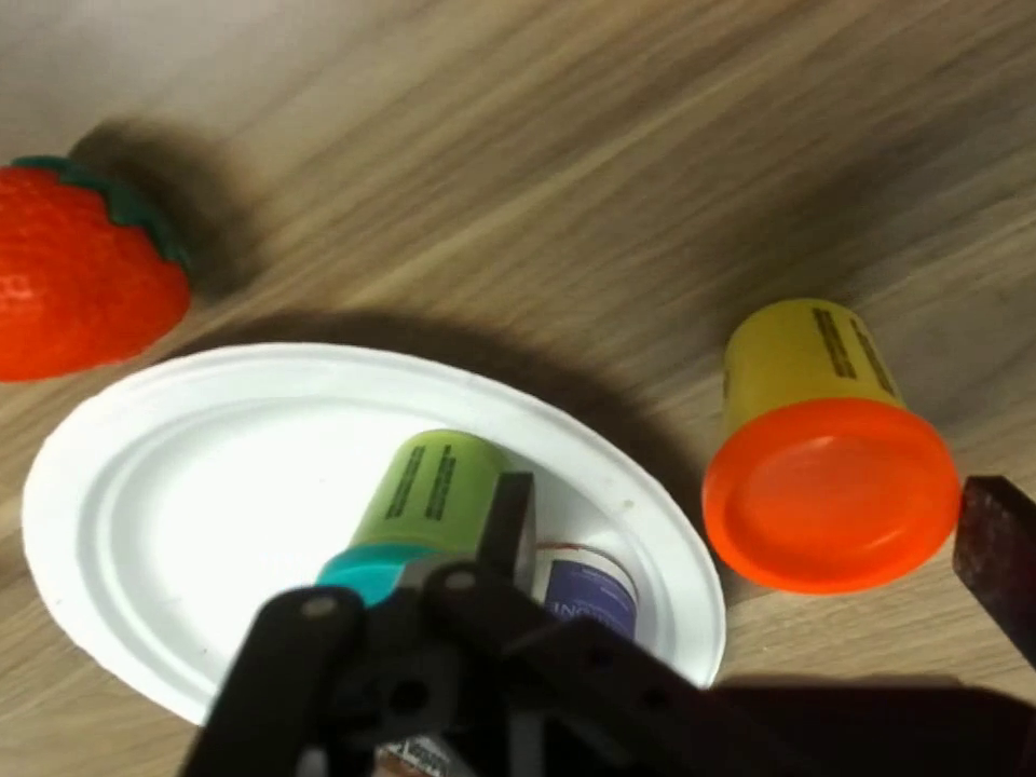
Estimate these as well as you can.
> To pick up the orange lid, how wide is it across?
About 5.0 centimetres
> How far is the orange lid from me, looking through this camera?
About 16.2 centimetres
